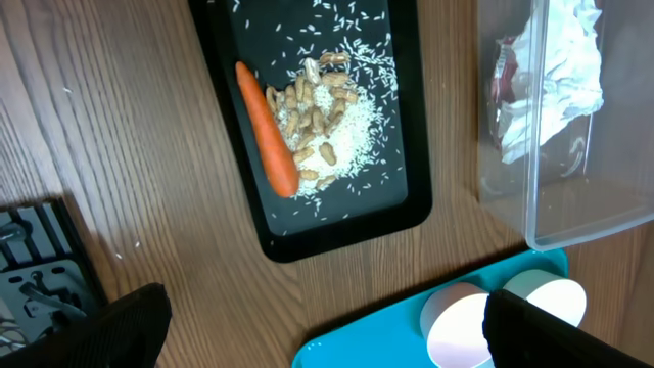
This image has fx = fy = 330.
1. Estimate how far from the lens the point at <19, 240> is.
295 mm
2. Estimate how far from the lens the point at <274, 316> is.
406 mm
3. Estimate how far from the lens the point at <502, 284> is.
473 mm
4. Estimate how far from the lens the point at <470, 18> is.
343 mm
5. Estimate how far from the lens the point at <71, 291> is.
316 mm
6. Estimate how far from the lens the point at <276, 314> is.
407 mm
